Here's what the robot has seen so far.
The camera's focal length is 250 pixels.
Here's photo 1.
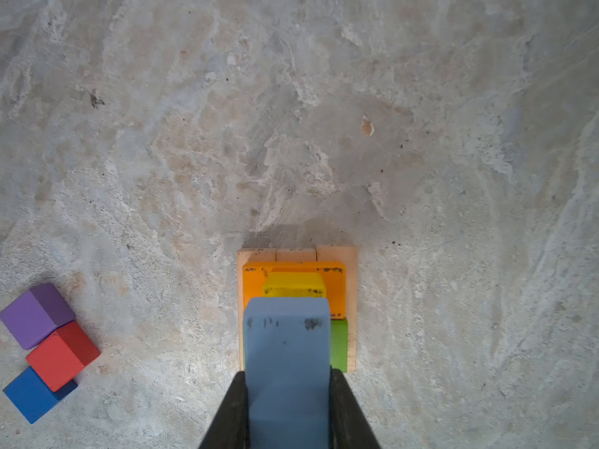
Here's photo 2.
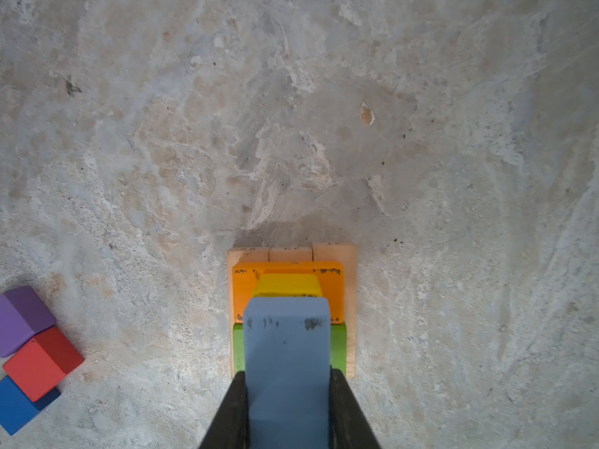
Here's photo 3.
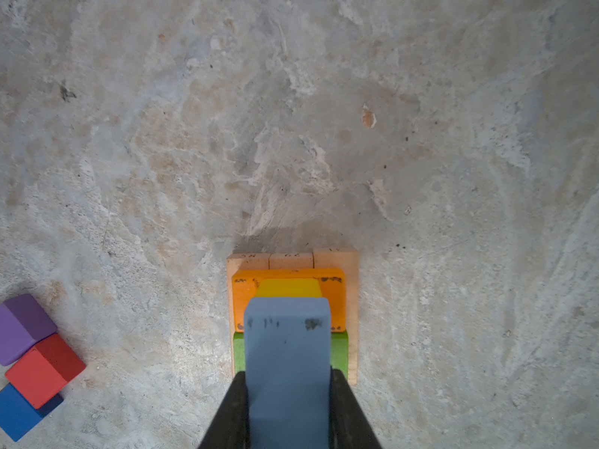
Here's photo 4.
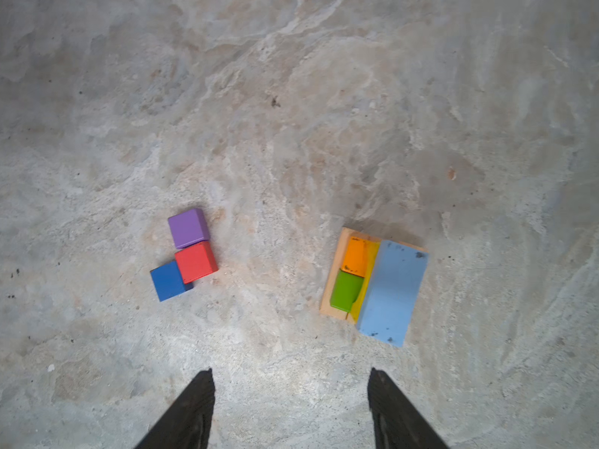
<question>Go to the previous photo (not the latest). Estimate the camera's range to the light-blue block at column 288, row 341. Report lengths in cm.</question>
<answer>8.1</answer>
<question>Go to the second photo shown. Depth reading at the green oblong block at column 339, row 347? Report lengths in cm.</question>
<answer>12.9</answer>
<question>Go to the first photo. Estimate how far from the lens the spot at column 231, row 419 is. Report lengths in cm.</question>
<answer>6.6</answer>
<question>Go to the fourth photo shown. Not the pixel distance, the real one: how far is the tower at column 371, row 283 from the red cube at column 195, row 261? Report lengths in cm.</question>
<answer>16.0</answer>
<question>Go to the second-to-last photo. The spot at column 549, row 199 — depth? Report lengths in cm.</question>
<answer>15.0</answer>
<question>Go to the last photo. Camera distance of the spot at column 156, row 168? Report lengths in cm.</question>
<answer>25.7</answer>
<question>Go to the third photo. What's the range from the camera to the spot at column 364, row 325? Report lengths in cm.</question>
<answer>15.7</answer>
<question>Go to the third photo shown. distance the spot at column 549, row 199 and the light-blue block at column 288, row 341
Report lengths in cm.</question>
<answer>16.8</answer>
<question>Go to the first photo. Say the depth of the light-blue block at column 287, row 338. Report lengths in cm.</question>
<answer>8.1</answer>
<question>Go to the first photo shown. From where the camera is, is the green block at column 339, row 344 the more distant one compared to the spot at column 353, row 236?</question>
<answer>no</answer>
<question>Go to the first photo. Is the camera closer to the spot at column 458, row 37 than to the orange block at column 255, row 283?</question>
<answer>no</answer>
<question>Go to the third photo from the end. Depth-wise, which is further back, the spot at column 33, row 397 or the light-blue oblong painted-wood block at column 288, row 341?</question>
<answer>spot at column 33, row 397</answer>
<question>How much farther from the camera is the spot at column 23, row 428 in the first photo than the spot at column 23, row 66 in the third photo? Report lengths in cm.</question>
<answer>2.9</answer>
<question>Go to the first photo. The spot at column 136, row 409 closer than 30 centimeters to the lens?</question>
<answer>yes</answer>
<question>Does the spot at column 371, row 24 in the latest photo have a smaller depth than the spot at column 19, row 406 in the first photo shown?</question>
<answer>no</answer>
